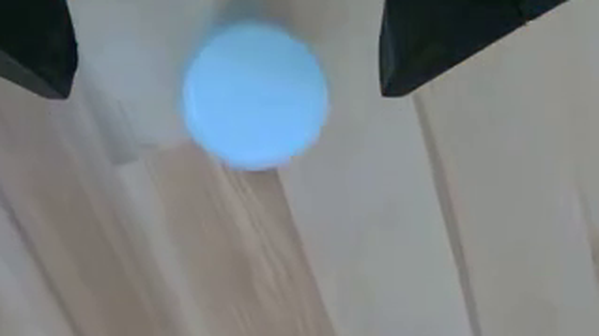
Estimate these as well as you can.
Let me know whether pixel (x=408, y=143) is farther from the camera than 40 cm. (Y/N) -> N
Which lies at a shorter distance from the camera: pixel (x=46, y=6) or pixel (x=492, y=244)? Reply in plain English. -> Pixel (x=46, y=6) is closest.
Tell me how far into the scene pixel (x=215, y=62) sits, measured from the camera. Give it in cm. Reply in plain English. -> It's about 10.4 cm away.
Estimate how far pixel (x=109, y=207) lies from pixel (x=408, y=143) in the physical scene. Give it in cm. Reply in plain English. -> I'd say 9.0 cm.
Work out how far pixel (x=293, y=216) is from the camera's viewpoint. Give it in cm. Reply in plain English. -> Approximately 18.5 cm.
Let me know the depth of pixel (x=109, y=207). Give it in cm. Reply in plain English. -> Its depth is about 17.8 cm.
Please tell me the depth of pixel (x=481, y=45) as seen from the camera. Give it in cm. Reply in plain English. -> Looks like 8.4 cm.
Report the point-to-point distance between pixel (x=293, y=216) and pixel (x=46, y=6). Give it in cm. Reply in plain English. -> About 10.7 cm, straight-line.
